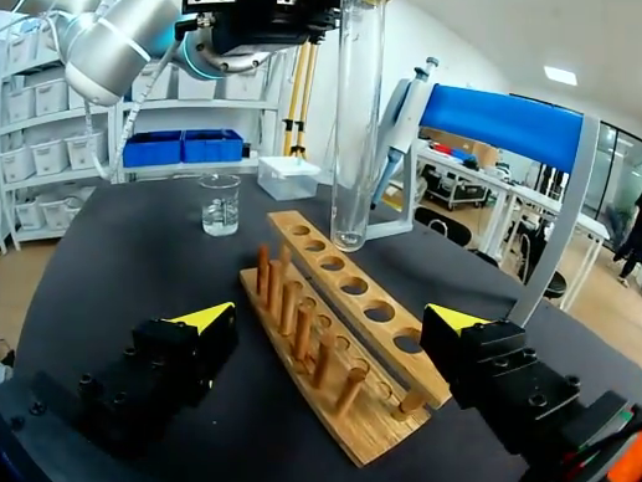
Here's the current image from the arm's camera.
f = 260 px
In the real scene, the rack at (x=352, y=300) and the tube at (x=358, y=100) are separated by 126 millimetres, point to point.
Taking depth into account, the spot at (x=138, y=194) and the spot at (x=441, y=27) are 4055 millimetres apart.
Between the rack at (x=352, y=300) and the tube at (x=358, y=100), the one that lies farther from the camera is the rack.
